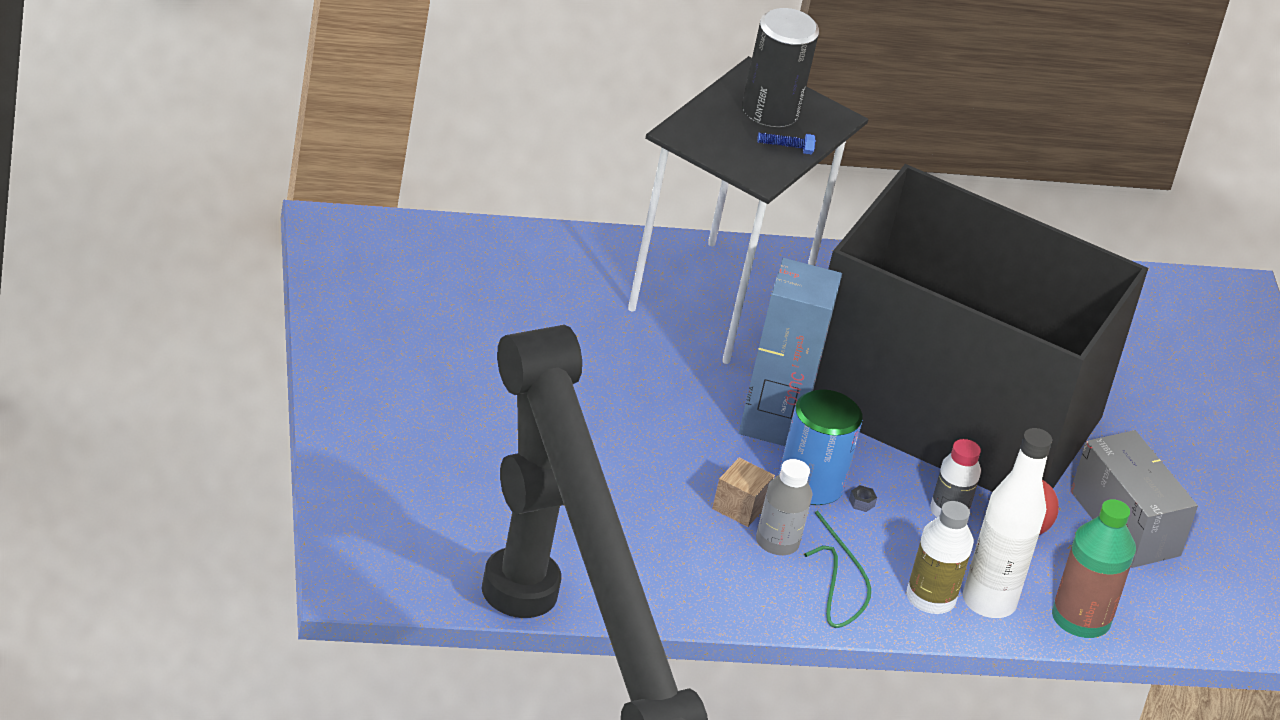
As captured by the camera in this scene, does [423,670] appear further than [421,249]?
Yes

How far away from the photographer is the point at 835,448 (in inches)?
171.35

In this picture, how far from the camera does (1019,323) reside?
458.4 cm

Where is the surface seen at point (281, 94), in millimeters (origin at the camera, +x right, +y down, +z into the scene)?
(-561, -415, 6318)

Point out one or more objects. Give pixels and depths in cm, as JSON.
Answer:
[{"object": "bottle", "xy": [785, 509], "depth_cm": 429.4}, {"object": "box", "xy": [1140, 490], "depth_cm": 439.7}]

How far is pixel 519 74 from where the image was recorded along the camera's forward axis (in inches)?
254.46

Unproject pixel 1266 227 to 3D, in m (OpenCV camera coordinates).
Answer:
(1.005, -0.213, 6.477)

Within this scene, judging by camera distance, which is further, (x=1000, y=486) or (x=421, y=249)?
(x=421, y=249)

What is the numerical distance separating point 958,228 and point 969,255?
35 millimetres

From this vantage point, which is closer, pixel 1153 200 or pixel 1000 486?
pixel 1000 486

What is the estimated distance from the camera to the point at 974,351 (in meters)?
4.383

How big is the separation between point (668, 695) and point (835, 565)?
0.442m

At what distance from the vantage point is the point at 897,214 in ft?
15.031

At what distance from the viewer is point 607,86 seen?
21.252 feet

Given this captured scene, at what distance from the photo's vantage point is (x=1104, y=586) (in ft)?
13.999

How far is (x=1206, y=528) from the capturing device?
4487 mm

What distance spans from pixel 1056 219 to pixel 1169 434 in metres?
1.823

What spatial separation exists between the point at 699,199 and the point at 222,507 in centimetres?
108.3
